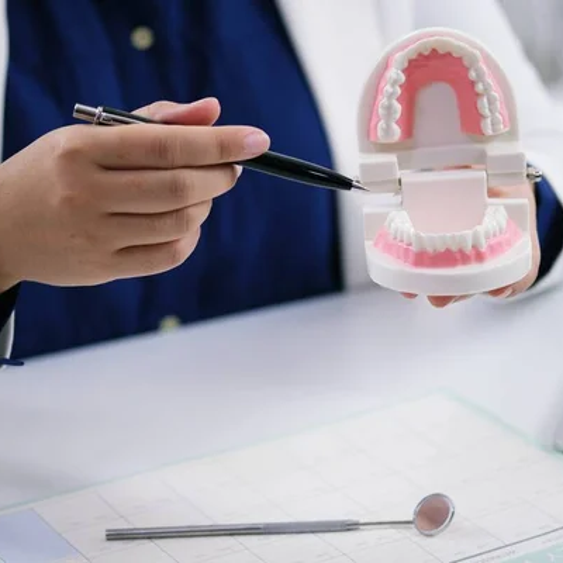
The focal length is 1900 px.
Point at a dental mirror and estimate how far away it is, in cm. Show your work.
Position in the image: (421, 521)
Edge pixels: (106, 538), (452, 515)
Span in pixels = sqrt((452 - 106)^2 + (538 - 515)^2) = 347 px
Physical span: about 15.6 cm
Distance = focal length * physical span / span in pixels = 1900 * 15.6 / 347 = 85.4 cm
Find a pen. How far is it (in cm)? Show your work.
Position in the image: (254, 163)
Edge pixels: (76, 107), (366, 189)
Span in pixels = sqrt((366 - 76)^2 + (189 - 107)^2) = 301 px
Physical span: about 13.6 cm
Distance = focal length * physical span / span in pixels = 1900 * 13.6 / 301 = 85.8 cm
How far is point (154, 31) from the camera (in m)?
1.099
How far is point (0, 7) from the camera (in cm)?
104.8
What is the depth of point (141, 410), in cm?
99.1
